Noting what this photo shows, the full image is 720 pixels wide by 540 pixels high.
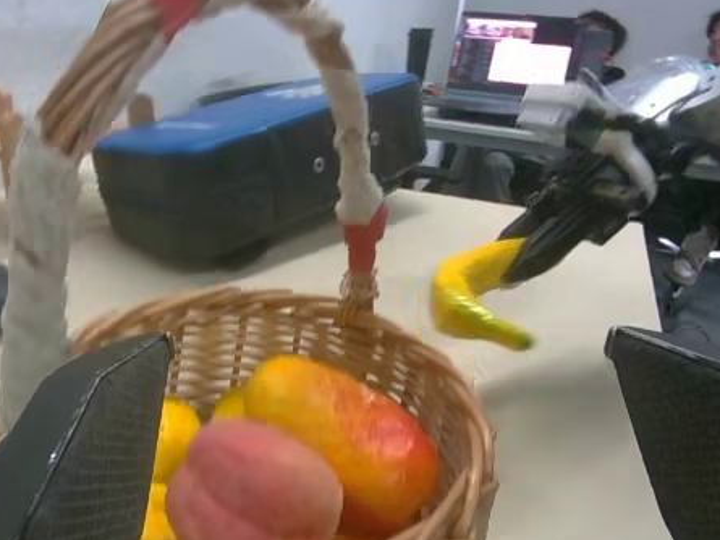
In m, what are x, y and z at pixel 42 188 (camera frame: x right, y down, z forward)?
(-0.071, -0.018, 0.140)

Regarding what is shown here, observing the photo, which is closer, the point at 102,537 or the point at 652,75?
the point at 102,537

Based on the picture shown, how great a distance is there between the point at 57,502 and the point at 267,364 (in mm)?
226

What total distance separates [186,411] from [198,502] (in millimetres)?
94

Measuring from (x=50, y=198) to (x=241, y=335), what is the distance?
0.198 metres

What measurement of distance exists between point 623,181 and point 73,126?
0.327m

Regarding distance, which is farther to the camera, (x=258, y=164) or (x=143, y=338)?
(x=258, y=164)

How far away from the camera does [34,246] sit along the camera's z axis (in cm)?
14.1

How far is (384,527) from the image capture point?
9.28 inches

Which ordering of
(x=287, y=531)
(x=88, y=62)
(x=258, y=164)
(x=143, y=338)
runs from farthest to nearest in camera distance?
(x=258, y=164)
(x=287, y=531)
(x=88, y=62)
(x=143, y=338)

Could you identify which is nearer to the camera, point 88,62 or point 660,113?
point 88,62

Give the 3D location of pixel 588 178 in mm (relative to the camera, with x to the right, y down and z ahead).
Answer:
(133, -54, 388)

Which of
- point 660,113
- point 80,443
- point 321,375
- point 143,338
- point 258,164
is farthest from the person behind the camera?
point 258,164

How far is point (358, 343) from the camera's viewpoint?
1.076 ft

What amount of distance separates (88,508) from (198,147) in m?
0.489

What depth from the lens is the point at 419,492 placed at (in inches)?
9.48

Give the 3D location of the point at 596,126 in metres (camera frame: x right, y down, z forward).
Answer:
(0.134, -0.082, 0.379)

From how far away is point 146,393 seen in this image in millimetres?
87

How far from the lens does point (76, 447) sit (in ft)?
0.207

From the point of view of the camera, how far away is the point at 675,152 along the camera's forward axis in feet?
1.320

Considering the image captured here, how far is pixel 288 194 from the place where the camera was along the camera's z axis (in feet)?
1.937

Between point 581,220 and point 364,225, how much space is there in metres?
0.170

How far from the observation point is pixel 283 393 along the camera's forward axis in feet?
0.877
